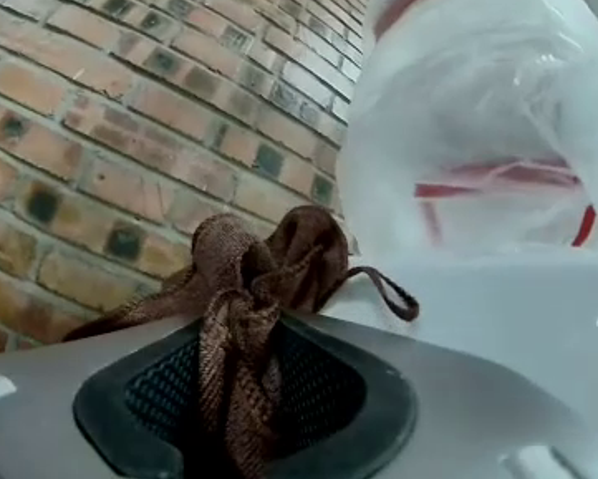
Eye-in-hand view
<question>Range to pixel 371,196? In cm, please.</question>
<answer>roughly 17.2cm</answer>
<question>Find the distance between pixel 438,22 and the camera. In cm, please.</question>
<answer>roughly 12.9cm</answer>
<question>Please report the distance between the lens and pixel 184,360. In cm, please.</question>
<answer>roughly 8.1cm</answer>
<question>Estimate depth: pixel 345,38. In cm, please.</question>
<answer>roughly 47.5cm</answer>
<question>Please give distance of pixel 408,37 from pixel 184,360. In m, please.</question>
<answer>roughly 0.244m</answer>
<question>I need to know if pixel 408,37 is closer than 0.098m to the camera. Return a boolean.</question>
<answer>false</answer>
